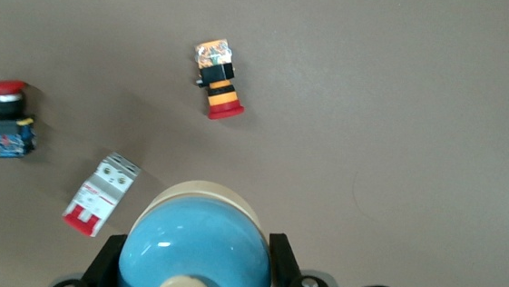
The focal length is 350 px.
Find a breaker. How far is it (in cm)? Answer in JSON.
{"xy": [100, 193], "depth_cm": 32.8}
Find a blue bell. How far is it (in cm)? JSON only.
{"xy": [195, 263], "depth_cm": 11.6}
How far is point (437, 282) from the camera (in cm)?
41.0
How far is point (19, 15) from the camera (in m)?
0.36
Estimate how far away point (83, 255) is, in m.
0.41
